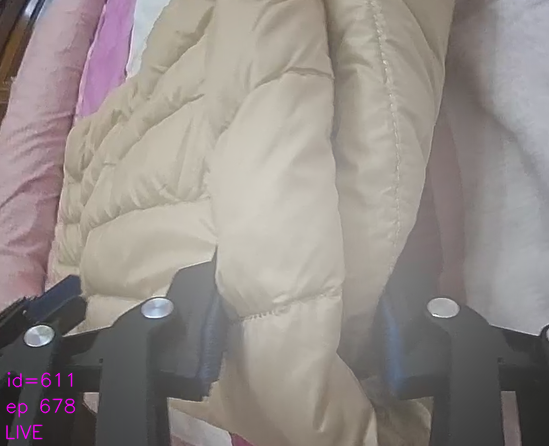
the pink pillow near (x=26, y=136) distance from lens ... 93.5 centimeters
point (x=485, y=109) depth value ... 14.5 centimeters
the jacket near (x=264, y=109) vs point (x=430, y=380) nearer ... point (x=430, y=380)
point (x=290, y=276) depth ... 9.2 centimeters
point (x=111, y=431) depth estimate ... 5.8 centimeters
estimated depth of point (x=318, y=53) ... 10.3 centimeters
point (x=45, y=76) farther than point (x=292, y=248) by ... 90.5 centimeters
